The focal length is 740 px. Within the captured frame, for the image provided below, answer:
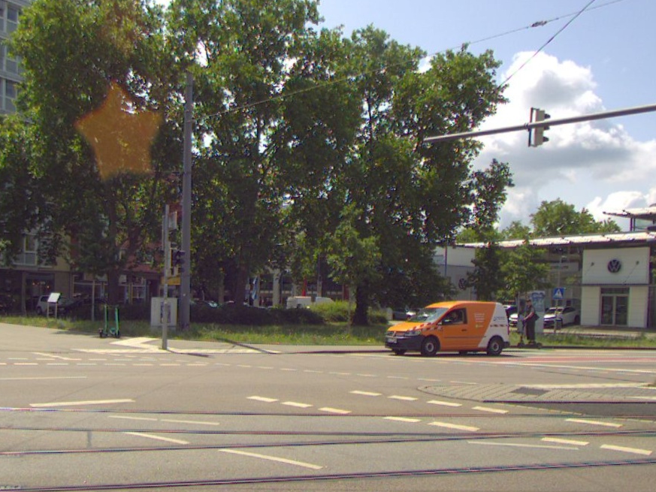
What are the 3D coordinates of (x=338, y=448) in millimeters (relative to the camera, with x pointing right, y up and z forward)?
(108, -2000, 7555)

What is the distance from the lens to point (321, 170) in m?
50.6

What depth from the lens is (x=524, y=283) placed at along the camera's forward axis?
120 ft

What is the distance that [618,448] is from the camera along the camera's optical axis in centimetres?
829

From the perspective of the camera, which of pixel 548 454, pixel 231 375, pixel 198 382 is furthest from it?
pixel 231 375

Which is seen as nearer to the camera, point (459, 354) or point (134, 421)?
point (134, 421)

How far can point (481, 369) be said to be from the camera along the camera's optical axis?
17.0m

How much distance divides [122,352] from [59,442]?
13.8 metres

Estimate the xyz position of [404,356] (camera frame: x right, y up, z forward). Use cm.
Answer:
(214, -307, 2169)

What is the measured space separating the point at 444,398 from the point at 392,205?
38649mm

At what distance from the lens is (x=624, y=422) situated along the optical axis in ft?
33.4

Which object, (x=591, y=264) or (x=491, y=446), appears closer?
(x=491, y=446)

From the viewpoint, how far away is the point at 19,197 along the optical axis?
4481 centimetres

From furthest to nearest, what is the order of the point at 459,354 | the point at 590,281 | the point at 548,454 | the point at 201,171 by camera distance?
the point at 590,281
the point at 201,171
the point at 459,354
the point at 548,454

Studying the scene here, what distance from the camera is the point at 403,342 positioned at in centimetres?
2450

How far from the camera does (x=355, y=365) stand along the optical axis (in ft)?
58.5

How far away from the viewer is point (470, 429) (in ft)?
30.1

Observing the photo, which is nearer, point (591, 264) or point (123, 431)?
point (123, 431)

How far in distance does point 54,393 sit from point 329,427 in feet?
15.2

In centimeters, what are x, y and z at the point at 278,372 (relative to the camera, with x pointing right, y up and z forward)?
(-102, -249, 1507)

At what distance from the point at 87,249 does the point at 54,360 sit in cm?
1560

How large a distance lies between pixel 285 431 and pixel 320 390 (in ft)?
12.1

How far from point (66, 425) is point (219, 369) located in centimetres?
762
